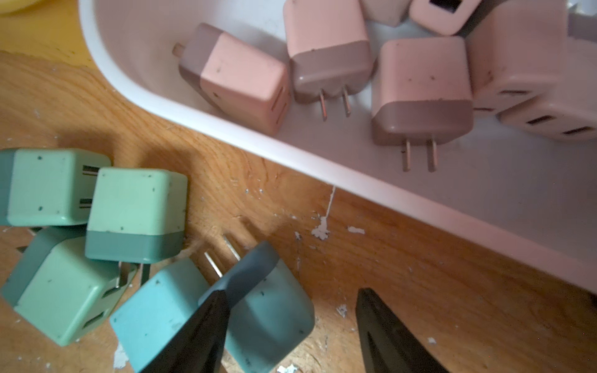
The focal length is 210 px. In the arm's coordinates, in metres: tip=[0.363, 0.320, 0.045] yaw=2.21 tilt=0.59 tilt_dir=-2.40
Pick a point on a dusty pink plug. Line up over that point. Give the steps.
Dusty pink plug: pixel (237, 76)
Spot straight below the gripper: (293, 301)
Offset right in the picture ≈ -0.023 m
Offset up in the picture ≈ 0.092 m
Picture right, in the arm's axes = (cos(yaw), sin(yaw)) = (cos(2.21), sin(2.21)) = (-0.597, 0.803)
Picture up, in the arm's axes = (-sin(yaw), cos(yaw)) = (-0.803, -0.597)
Move = offset right × picture right + offset up × picture up = -0.023 × (-0.597, 0.803) + 0.092 × (-0.803, -0.597) = (-0.060, -0.073) m
New position = tip + move = (0.363, 0.320) + (-0.060, -0.073) = (0.303, 0.247) m
Distance to move = √((-0.060)² + (-0.073)²) = 0.094 m
Lined up already (within 0.02 m)? 0.094 ≥ 0.02, so no
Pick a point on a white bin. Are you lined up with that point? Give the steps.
White bin: pixel (508, 193)
Spot straight below the gripper: (293, 301)
Offset right in the picture ≈ 0.121 m
Offset up in the picture ≈ 0.047 m
Picture right, in the arm's axes = (cos(yaw), sin(yaw)) = (cos(2.21), sin(2.21)) = (-0.597, 0.803)
Picture up, in the arm's axes = (-sin(yaw), cos(yaw)) = (-0.803, -0.597)
Move = offset right × picture right + offset up × picture up = 0.121 × (-0.597, 0.803) + 0.047 × (-0.803, -0.597) = (-0.110, 0.069) m
New position = tip + move = (0.363, 0.320) + (-0.110, 0.069) = (0.253, 0.389) m
Distance to move = √((-0.110)² + 0.069²) = 0.130 m
Lined up (within 0.02 m)? 0.130 ≥ 0.02, so no
